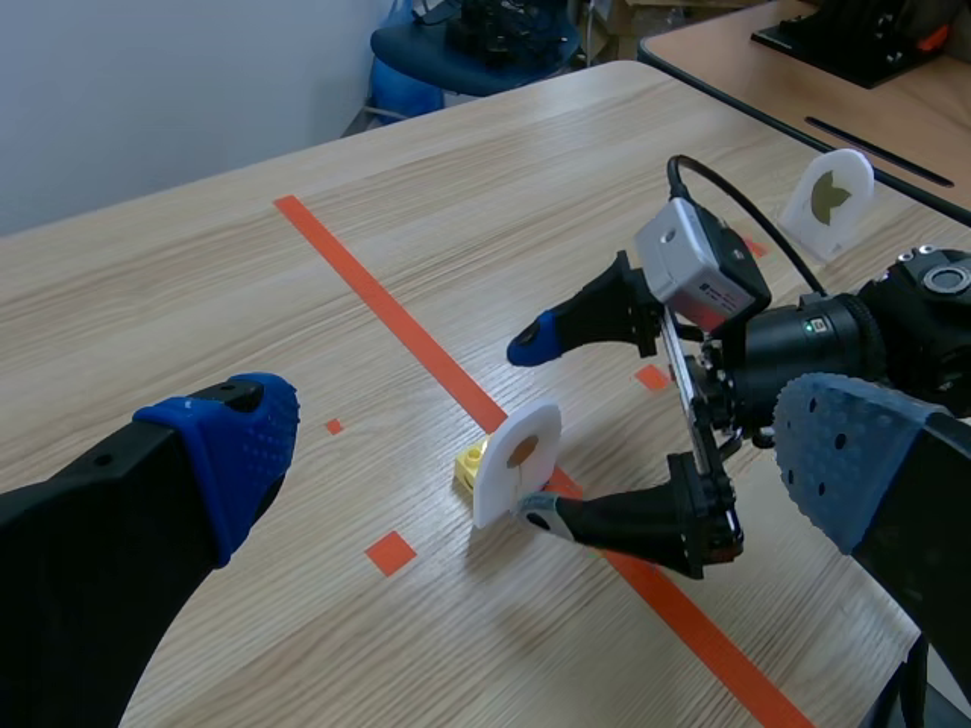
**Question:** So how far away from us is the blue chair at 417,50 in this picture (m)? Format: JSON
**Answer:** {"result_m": 1.467}

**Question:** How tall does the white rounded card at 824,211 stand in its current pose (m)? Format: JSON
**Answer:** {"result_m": 0.081}

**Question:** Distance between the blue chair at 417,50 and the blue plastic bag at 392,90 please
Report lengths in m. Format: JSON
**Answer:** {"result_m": 0.217}

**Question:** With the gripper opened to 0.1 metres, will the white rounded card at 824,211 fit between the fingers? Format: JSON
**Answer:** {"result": true}

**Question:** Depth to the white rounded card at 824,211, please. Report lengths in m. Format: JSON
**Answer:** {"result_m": 0.510}

